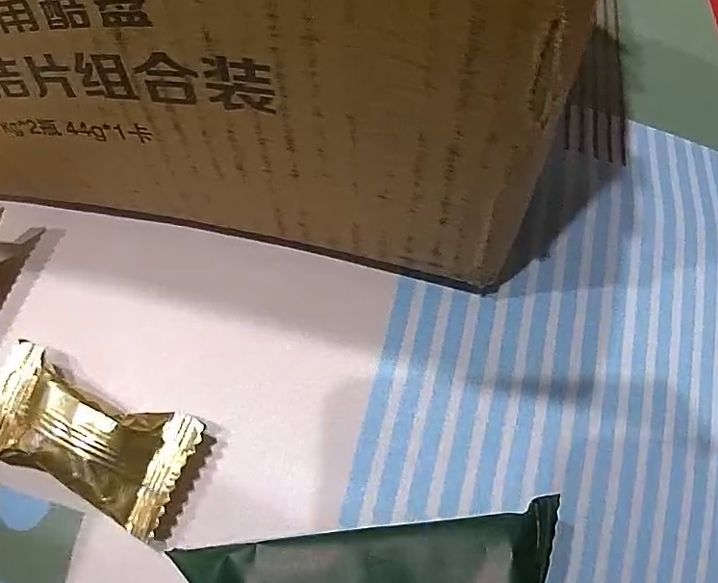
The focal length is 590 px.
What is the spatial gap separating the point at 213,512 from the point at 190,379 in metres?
0.033

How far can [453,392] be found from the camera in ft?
0.437

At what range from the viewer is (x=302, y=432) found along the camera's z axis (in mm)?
130

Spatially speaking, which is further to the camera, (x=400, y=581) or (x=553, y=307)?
(x=553, y=307)

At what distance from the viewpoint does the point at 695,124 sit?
0.179 m

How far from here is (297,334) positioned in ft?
0.464

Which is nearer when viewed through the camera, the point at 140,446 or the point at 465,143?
the point at 465,143

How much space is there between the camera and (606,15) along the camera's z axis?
0.211 m

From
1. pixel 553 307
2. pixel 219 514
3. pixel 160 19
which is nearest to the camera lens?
pixel 160 19

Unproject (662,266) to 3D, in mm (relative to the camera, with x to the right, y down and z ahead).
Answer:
(83, -11, 149)

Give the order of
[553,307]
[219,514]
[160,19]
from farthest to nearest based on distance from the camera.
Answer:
[553,307] → [219,514] → [160,19]

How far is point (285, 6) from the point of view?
0.084 m

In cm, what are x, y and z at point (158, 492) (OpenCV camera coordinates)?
(-4.4, 4.2, 11.9)

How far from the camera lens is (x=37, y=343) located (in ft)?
0.472

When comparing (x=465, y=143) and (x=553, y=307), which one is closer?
(x=465, y=143)

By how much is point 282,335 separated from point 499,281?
55 mm

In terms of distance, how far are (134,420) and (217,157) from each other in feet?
0.200

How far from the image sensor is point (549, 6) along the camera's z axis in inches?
2.81

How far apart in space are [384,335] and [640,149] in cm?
10.6

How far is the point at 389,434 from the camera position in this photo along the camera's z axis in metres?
0.129

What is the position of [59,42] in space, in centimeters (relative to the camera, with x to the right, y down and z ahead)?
(-5.8, -5.3, 10.0)

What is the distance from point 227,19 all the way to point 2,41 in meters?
0.055

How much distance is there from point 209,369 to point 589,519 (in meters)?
0.095
